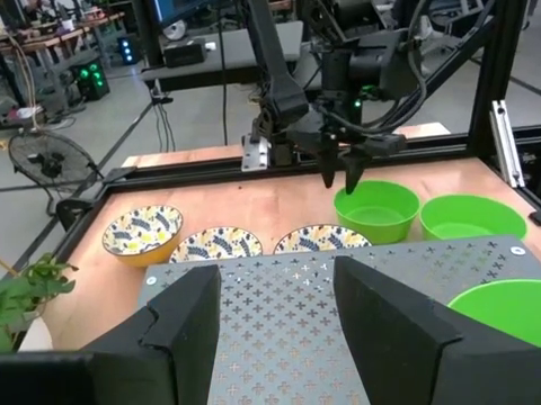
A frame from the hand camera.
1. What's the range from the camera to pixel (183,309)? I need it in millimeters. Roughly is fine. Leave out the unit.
71
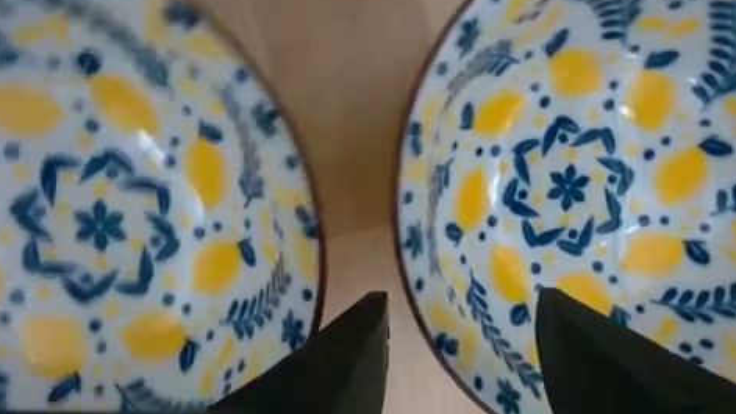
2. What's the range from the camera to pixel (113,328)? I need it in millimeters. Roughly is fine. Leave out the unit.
141
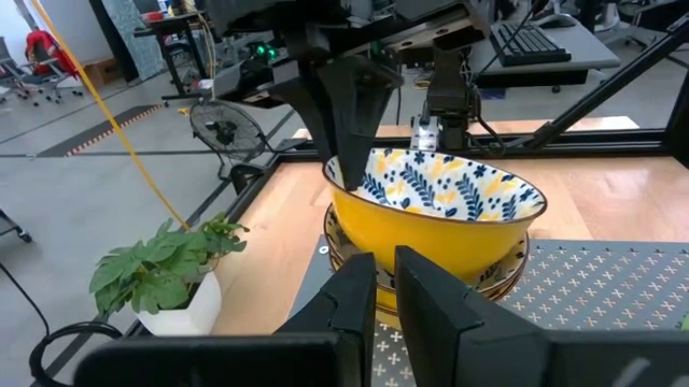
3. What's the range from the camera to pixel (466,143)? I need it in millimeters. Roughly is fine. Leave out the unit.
682
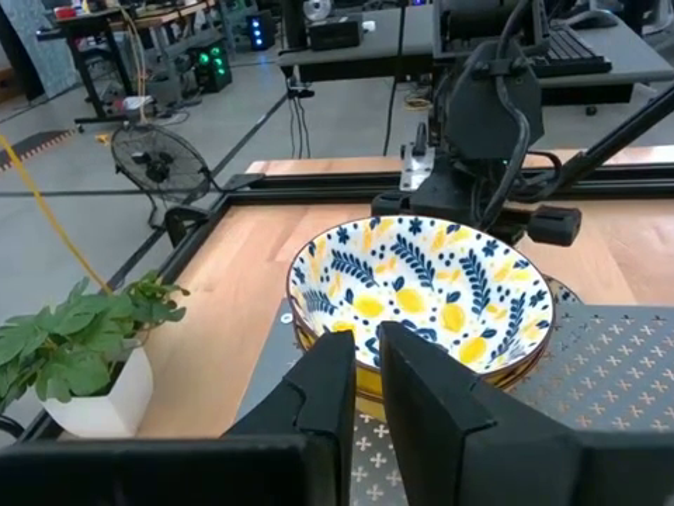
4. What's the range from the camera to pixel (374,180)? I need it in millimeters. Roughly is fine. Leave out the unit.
750
